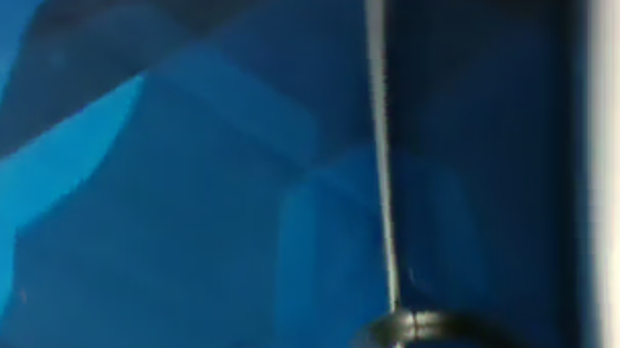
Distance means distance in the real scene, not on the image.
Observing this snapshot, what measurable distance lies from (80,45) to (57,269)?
0.104 metres

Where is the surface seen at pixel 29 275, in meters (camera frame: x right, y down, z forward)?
(-0.131, 0.048, 0.436)

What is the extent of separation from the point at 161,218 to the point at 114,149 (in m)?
0.039

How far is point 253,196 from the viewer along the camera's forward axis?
445 millimetres

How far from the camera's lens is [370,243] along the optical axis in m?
0.453

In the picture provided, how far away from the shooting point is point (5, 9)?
16.76 inches

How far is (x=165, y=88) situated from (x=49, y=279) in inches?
4.14

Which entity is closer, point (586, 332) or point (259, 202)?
point (586, 332)

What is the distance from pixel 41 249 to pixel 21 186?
0.031 meters

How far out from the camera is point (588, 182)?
0.187 meters

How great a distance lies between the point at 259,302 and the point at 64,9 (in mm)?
162

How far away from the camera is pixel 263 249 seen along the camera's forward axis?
0.447 m

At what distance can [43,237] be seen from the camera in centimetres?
43.5

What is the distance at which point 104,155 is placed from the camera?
436 millimetres

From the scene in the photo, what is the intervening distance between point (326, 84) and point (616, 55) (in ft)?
0.877

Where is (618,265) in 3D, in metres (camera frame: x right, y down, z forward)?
(0.064, 0.019, 0.188)

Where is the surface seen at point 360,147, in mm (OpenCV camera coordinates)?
(25, -13, 449)

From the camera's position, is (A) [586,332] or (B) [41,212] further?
(B) [41,212]

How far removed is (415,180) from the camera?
453mm

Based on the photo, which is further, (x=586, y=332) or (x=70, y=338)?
(x=70, y=338)

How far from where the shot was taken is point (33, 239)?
435 millimetres
